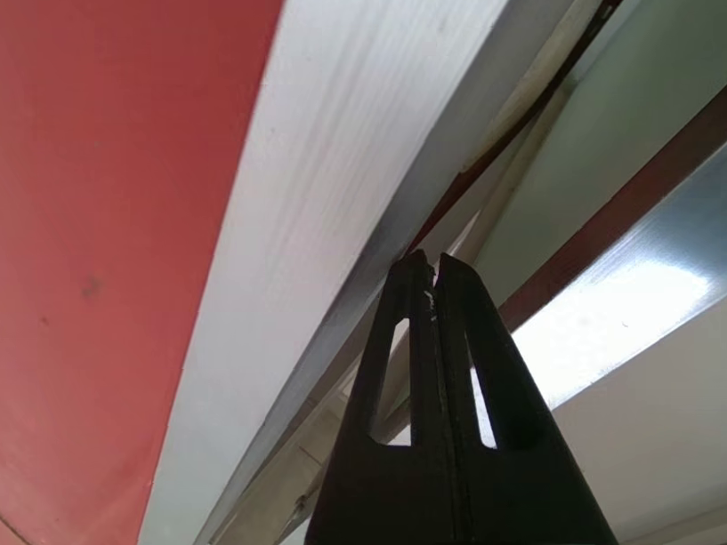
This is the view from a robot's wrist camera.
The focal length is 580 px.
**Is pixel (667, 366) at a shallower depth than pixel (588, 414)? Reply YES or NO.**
YES

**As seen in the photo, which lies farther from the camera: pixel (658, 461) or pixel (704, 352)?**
Of the two, pixel (658, 461) and pixel (704, 352), the farther is pixel (658, 461).

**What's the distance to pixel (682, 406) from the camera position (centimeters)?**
The z-distance from the camera to pixel (682, 406) is 94.9cm.

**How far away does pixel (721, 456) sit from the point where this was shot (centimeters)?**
The estimated depth of pixel (721, 456) from the camera is 97.5cm.

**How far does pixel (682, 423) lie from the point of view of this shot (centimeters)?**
Measured from the camera, pixel (682, 423) is 97.0cm away.

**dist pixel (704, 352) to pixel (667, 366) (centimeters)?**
The direct distance between pixel (704, 352) and pixel (667, 366) works out to 6.3cm.

